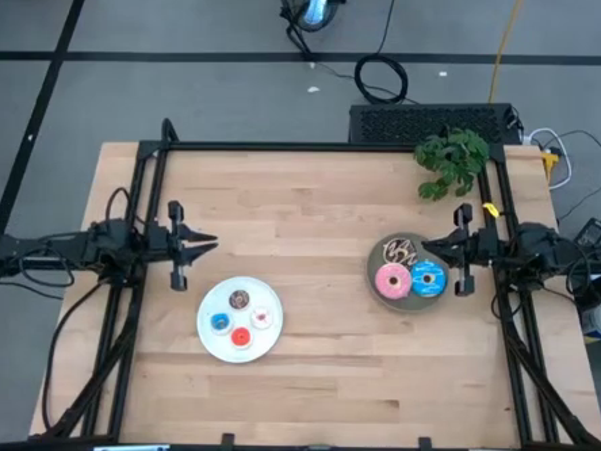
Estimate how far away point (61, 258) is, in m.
0.864
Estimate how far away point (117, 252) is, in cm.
81.2
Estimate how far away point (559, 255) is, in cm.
85.4
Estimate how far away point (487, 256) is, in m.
0.790
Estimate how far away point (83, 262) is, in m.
0.850
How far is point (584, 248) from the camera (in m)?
0.857
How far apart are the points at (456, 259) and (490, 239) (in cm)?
7.9
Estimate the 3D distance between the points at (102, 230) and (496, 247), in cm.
75.2
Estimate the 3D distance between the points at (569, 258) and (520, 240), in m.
0.145
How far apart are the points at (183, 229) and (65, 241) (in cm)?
24.1
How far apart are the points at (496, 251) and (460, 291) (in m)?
0.109
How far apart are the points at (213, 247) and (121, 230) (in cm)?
17.6
